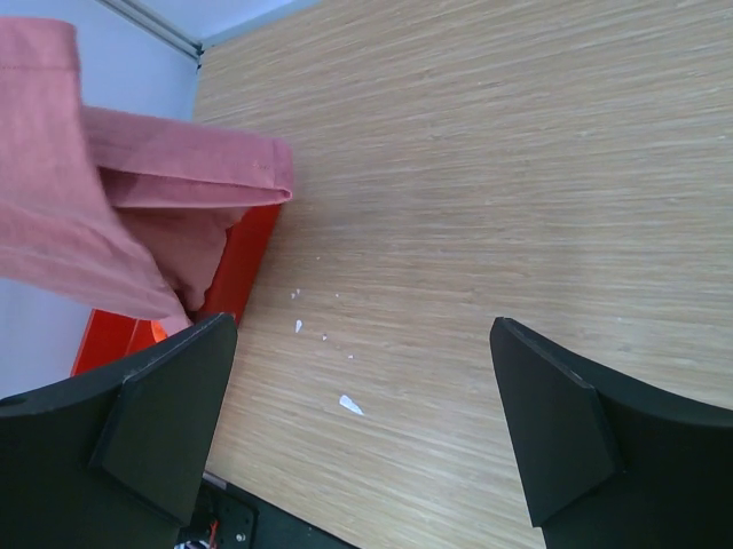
In camera coordinates, the point at x=644, y=31 has a depth of 39.3 cm.
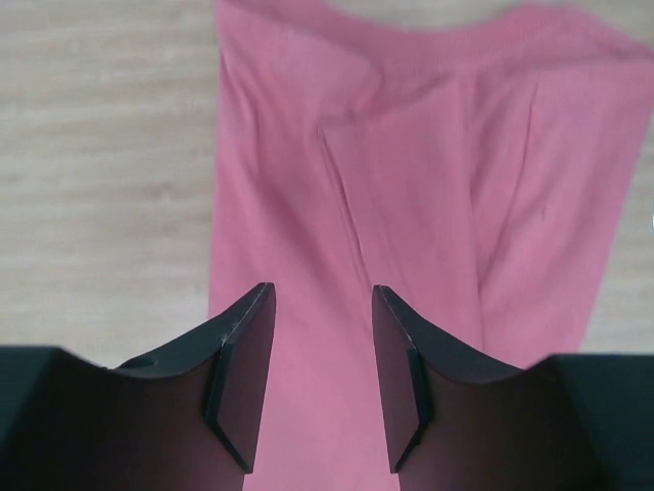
In camera coordinates, the point at x=570, y=131 has a depth of 24.1 cm.
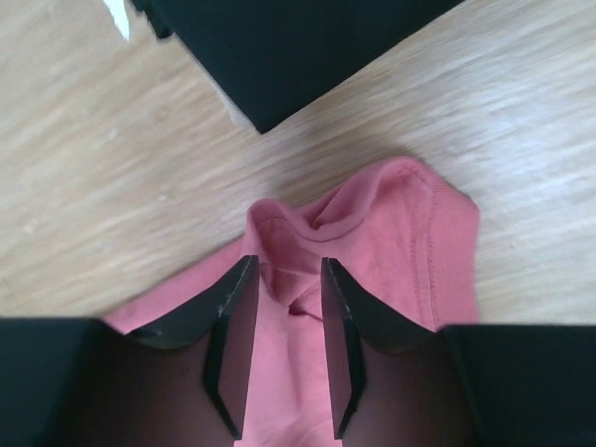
In camera coordinates, the point at x=412, y=44 has a depth of 15.4 cm.
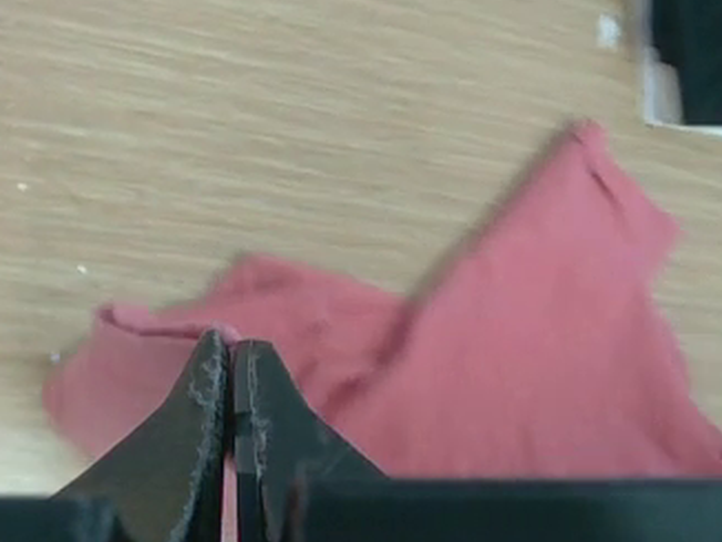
In camera coordinates, the point at x=574, y=432 has a depth of 64.5 cm.
